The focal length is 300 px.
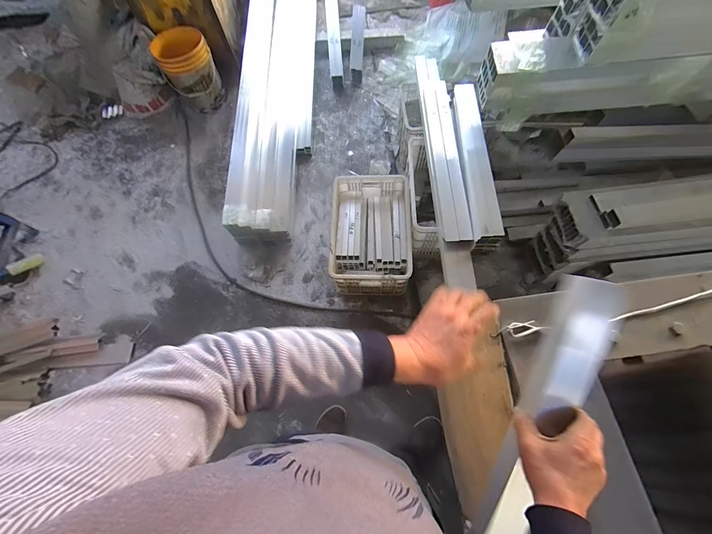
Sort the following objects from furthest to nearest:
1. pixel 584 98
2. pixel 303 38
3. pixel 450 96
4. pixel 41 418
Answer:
pixel 303 38 > pixel 450 96 > pixel 584 98 > pixel 41 418

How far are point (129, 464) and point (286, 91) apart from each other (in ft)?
6.035

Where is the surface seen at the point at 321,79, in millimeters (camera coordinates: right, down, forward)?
(-216, -1168, 1861)

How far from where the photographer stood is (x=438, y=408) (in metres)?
1.194

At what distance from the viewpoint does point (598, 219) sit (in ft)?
3.291

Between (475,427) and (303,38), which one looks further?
(303,38)

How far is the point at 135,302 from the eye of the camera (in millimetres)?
1450

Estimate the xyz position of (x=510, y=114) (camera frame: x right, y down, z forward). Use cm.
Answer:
(58.7, -57.8, 113.7)

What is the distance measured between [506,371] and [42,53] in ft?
9.583

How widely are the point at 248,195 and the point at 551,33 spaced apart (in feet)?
4.517

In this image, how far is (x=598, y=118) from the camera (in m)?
1.282

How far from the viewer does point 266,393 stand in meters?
0.322

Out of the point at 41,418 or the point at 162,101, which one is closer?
the point at 41,418

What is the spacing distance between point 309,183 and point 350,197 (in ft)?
1.187

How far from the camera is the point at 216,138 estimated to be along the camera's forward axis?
5.644 ft

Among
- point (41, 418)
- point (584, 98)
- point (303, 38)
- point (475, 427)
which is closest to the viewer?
point (41, 418)

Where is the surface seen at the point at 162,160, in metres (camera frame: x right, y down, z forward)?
(-1.099, -0.601, 1.697)

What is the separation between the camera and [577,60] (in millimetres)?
1015

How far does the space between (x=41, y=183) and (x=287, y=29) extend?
1628 mm

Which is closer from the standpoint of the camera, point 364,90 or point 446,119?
point 446,119

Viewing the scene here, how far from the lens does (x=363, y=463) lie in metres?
0.323

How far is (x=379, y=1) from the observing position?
2.084 m

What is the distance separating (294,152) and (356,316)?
0.930m
